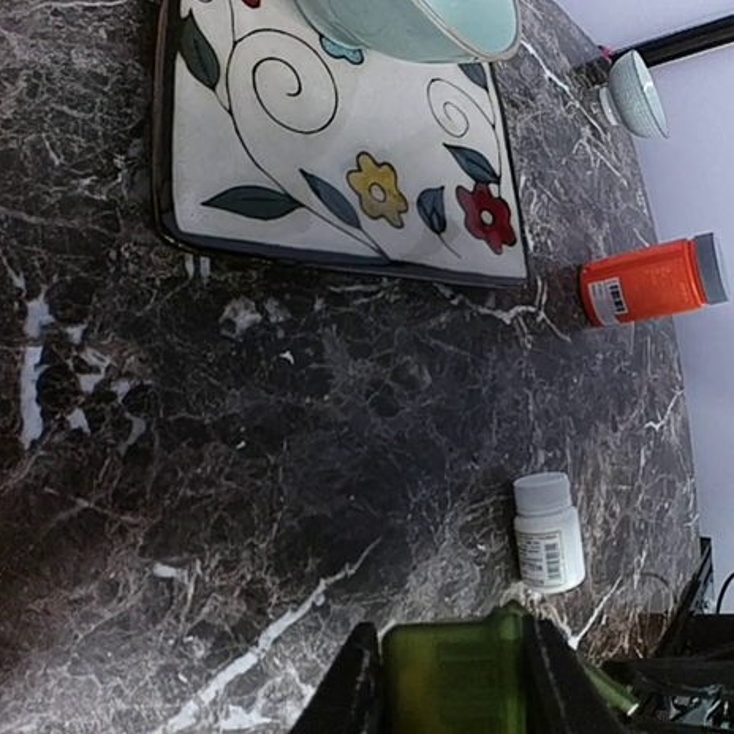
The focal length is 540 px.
Q1. Would moving the gripper leftward in the image take it from the orange bottle @ x=666, y=279 toward the floral tile @ x=310, y=149?
Options: yes | no
A1. yes

Q2. Seen from the camera, in which direction would pushing the white bottle @ x=546, y=524 sideways never bring it nearer to the floral tile @ x=310, y=149: right or left?
Options: left | right
A2. right

Q3. If the white bottle @ x=546, y=524 and the orange bottle @ x=666, y=279 got mixed up and traded places, where would the white bottle @ x=546, y=524 sit relative to the orange bottle @ x=666, y=279 afterward, left or right?
Options: left | right
A3. right

Q4. Were both items moved onto the same ray from the camera without changing their distances, which would be the occluded one, the orange bottle @ x=666, y=279 or the floral tile @ x=310, y=149?
Options: the floral tile | the orange bottle
A4. the orange bottle

Q5. Which would a lidar pulse from the camera bounce back from later: the orange bottle @ x=666, y=279 or the floral tile @ x=310, y=149?
Options: the floral tile | the orange bottle
A5. the orange bottle

